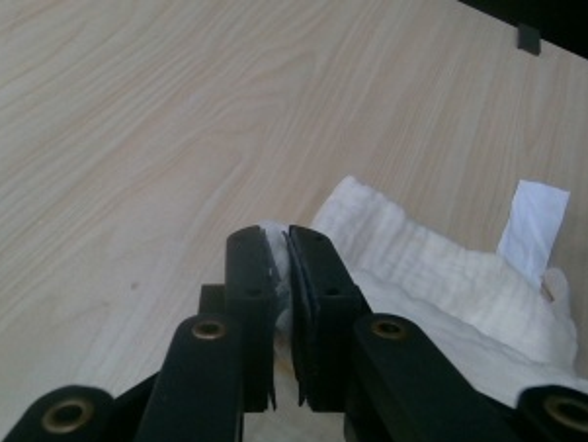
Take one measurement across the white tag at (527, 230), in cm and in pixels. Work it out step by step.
Real span: about 3.1 cm
Edge pixels: (506, 224), (555, 240)
Span in pixels = sqrt((555 - 506)^2 + (240 - 224)^2) = 52 px
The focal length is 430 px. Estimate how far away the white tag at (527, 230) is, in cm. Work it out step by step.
Distance = focal length * real span / span in pixels = 430 * 3.1 / 52 = 25.6 cm
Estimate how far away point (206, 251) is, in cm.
20.8
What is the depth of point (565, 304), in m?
0.228
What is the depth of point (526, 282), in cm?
21.8
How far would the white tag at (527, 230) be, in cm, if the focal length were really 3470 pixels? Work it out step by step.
Distance = focal length * real span / span in pixels = 3470 * 3.1 / 52 = 206.9 cm
